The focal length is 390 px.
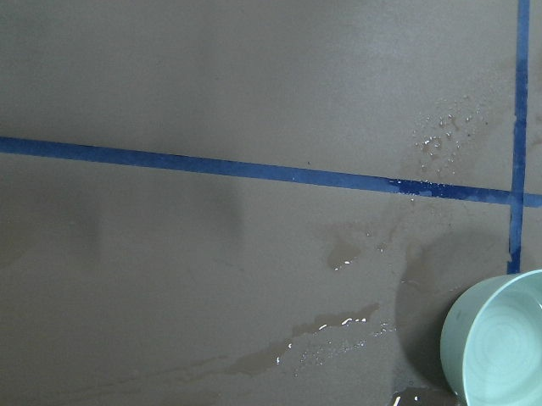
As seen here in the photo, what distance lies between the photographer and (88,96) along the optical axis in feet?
0.817

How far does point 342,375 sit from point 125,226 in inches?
6.84

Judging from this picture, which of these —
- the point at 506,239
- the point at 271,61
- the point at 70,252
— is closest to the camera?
the point at 70,252

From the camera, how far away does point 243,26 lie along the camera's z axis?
26.5cm

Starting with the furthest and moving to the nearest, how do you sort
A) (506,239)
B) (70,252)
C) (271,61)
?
(506,239) > (271,61) > (70,252)

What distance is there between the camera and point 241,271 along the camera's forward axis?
0.850 feet

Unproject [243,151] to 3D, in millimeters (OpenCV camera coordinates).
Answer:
(-19, -34, 262)

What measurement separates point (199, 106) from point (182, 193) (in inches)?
2.30

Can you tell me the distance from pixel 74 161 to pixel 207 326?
0.440 feet

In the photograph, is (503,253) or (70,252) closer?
(70,252)

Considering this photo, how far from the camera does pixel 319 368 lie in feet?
0.866

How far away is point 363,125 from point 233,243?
12.1 centimetres

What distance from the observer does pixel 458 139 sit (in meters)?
0.284

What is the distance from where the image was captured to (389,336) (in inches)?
10.70

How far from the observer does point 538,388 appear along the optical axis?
0.905 ft

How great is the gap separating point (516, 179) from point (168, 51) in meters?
0.263

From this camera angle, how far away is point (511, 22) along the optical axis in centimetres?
29.4

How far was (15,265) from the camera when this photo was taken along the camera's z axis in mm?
239

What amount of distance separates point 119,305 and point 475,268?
24.5cm

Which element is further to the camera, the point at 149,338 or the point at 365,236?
the point at 365,236

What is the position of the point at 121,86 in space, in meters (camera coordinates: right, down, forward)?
(-0.095, -0.074, 0.252)

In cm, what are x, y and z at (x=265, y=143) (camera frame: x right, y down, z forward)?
(-0.4, -4.0, 26.4)
